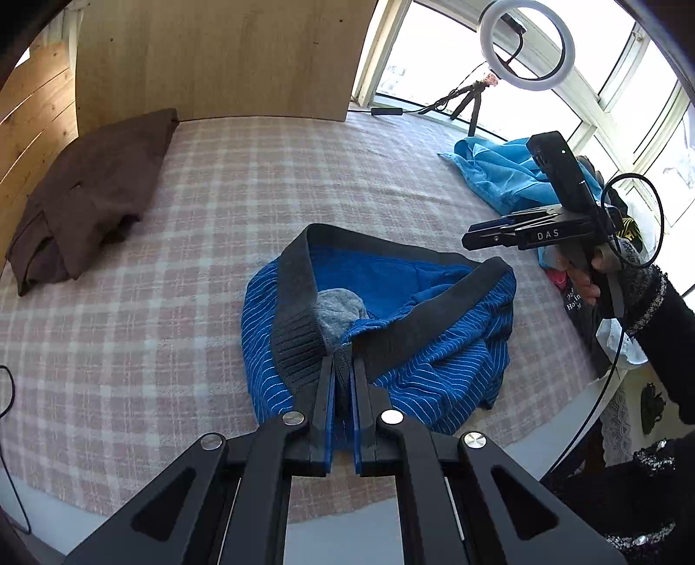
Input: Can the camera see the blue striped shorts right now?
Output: yes
